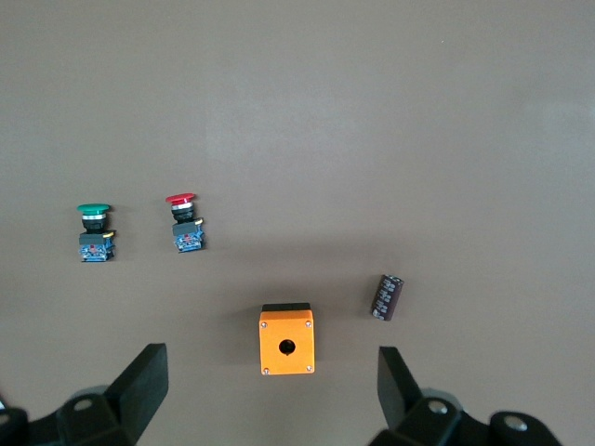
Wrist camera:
Query: For the next grasp on the red cap at 177,200, shift left or shift right?
Result: left
Query: In the robot's wrist image, does the tool tip move up or down to aim at the red cap at 177,200?
Result: up
Query: how far in front of the tool tip is the orange box at 285,325, along the approach
Result: about 11.9 inches
Query: left or right of the gripper, the dark cylinder at 391,285?
Result: right
Query: gripper pushed 17 inches where it points... still short of the red cap at 177,200?
Result: no
Query: If the gripper moves 30 inches in the direction it points, is it still short of the dark cylinder at 391,285, or not?
Result: no
